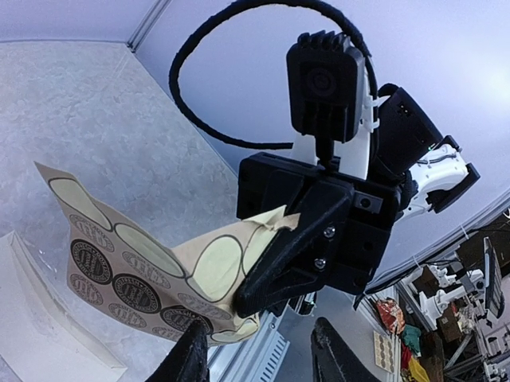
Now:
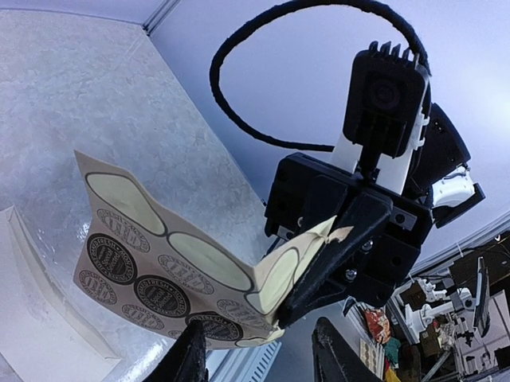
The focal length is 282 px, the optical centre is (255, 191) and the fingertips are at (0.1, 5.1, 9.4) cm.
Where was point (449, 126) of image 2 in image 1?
[415, 108]
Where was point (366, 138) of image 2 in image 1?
[312, 128]
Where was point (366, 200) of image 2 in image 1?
[321, 187]
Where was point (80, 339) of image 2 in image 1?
[86, 351]
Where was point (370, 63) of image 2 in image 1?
[301, 54]
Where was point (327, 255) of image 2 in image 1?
[280, 244]
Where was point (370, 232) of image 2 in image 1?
[326, 218]
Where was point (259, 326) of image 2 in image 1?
[219, 316]
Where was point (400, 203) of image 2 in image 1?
[365, 187]
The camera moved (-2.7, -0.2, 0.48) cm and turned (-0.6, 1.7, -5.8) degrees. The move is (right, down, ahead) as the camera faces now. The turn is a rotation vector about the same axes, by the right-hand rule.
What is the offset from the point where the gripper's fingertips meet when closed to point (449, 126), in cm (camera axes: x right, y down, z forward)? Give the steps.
Match in image 1: (415, 108)
Lens distortion: too large to triangulate
Depth ~ 18.4 cm
Right of the camera ~ 15.5 cm
Down from the camera ~ -5.2 cm
From the fingertips = (right, down, depth) - fingertips = (15.5, -5.2, 18.4) - (0.1, 5.1, 9.4) = (15.4, -10.3, 9.0) cm
Between the fingers? no
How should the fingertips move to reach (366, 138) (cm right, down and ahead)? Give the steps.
Match in image 1: (312, 128)
Lens distortion: too large to triangulate
Depth ~ 13.2 cm
Right of the camera ~ 5.5 cm
Down from the camera ~ -2.6 cm
From the fingertips = (right, down, depth) - fingertips = (5.5, -2.6, 13.2) - (0.1, 5.1, 9.4) = (5.4, -7.7, 3.8) cm
Between the fingers? no
